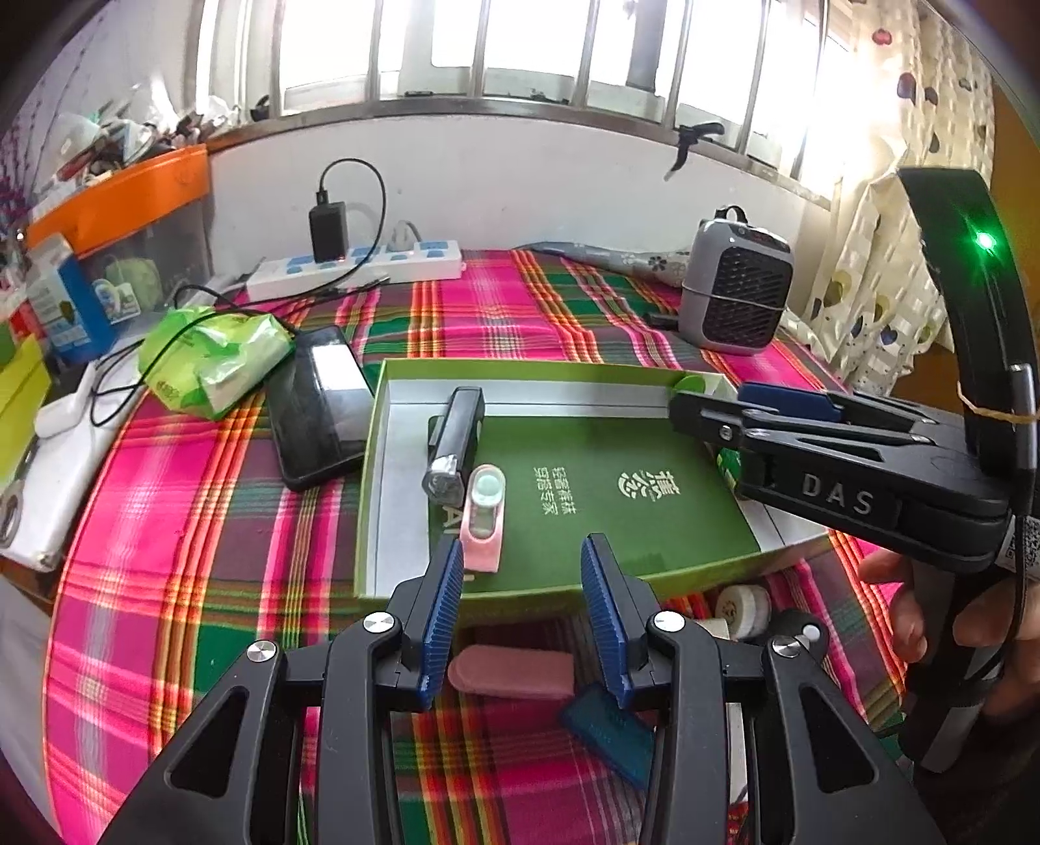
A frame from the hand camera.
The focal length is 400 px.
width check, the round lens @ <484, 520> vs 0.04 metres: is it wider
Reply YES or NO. NO.
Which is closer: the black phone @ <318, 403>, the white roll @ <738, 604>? It's the white roll.
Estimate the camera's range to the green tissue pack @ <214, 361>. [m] 0.209 metres from the camera.
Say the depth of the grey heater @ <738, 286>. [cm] The camera is 30.3 centimetres from the grey heater @ <738, 286>.
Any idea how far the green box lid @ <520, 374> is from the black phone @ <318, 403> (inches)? ~5.3 inches
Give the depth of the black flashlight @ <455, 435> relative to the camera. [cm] That's 19.4 centimetres.
